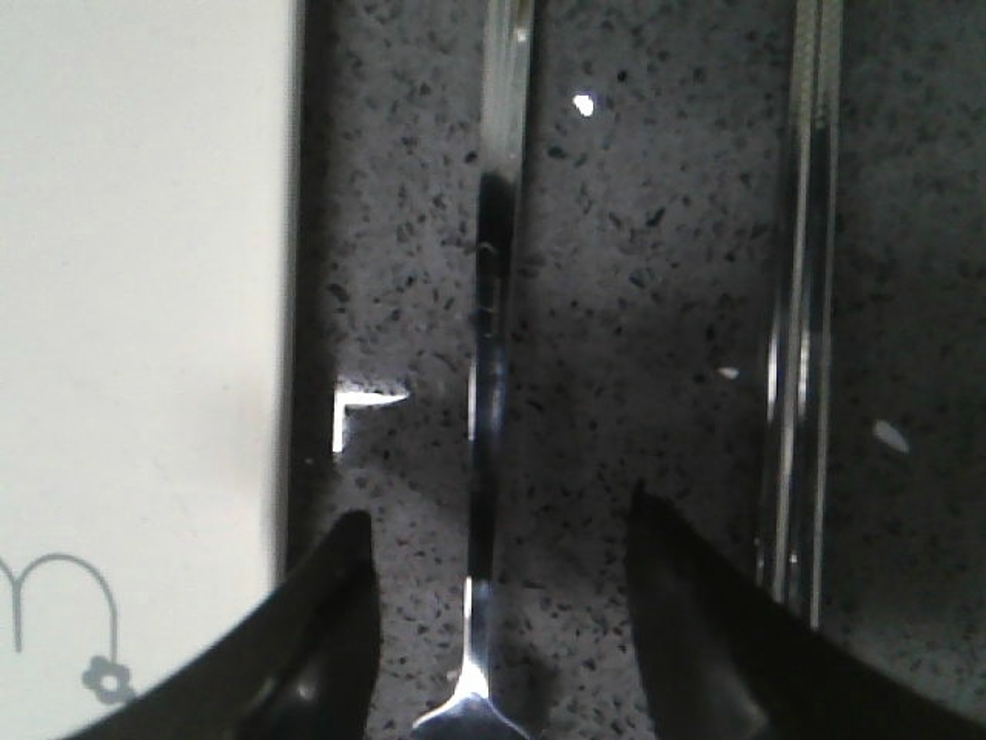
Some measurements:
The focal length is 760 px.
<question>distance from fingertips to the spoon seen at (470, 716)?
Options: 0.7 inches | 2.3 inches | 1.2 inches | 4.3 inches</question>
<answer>2.3 inches</answer>
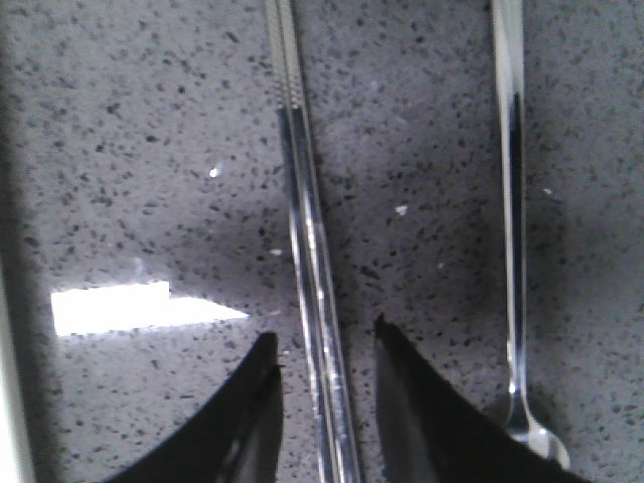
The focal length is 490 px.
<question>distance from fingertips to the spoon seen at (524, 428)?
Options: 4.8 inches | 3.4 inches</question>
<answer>3.4 inches</answer>
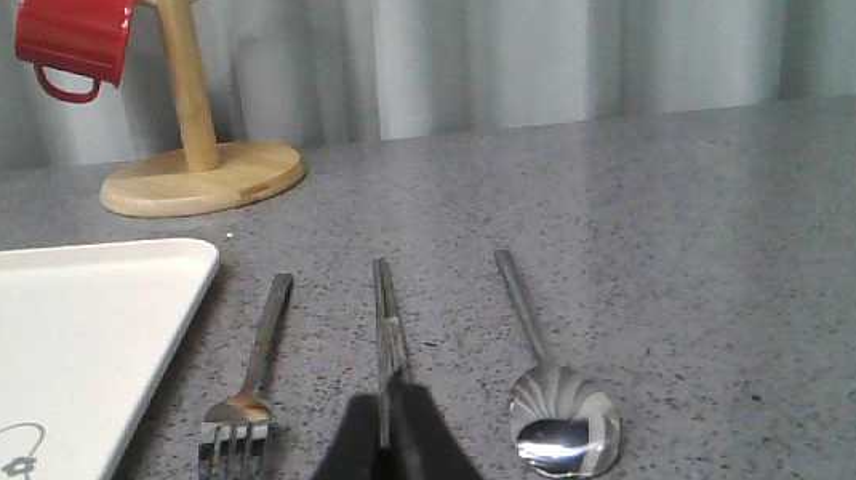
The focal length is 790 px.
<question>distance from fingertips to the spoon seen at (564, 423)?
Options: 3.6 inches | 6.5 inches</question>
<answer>6.5 inches</answer>
